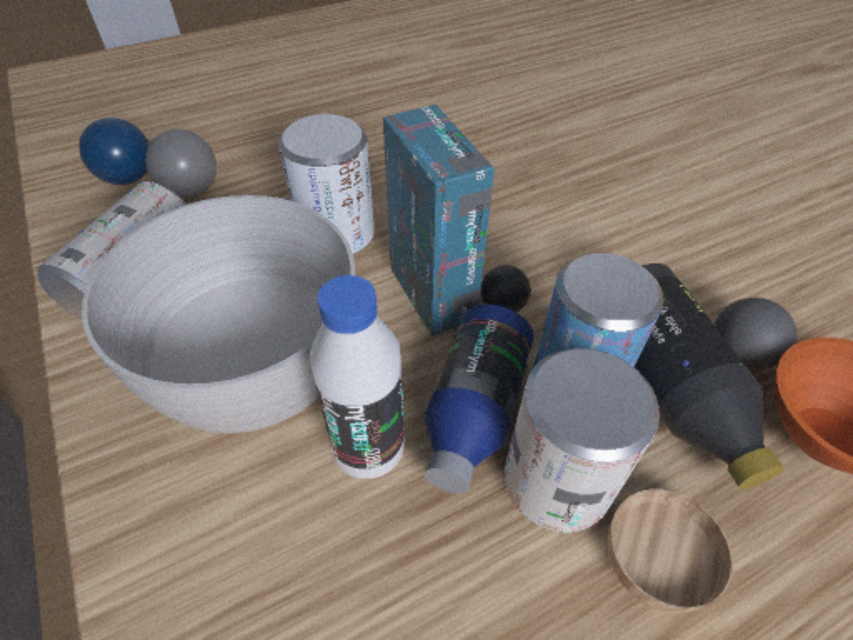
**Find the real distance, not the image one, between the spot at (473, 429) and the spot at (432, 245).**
13.1 centimeters

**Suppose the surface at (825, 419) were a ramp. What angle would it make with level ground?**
2 degrees

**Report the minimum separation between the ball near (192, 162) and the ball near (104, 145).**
0.9 centimeters

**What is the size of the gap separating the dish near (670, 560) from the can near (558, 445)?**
0.5 centimeters

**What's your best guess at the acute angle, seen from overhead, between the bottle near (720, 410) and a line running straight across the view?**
75 degrees

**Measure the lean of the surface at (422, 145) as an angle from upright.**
90 degrees

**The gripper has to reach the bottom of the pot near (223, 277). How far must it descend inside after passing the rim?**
8.0 centimeters

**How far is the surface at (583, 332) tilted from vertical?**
0 degrees

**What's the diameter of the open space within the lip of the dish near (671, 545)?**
7.0 centimeters

